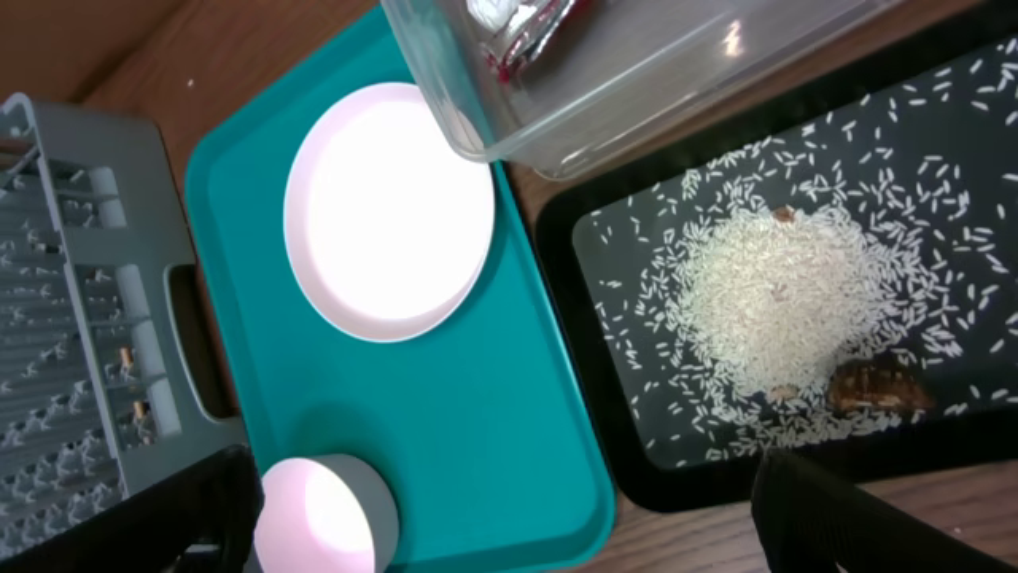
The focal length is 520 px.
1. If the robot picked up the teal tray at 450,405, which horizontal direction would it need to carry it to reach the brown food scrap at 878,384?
Right
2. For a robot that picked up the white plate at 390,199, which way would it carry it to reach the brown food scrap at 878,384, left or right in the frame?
Right
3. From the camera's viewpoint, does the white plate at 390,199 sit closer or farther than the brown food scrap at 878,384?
Farther
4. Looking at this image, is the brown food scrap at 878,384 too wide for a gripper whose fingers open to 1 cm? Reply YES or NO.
YES
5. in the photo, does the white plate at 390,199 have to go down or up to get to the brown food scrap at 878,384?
Down
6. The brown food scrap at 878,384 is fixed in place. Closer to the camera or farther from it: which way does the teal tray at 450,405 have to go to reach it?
Closer
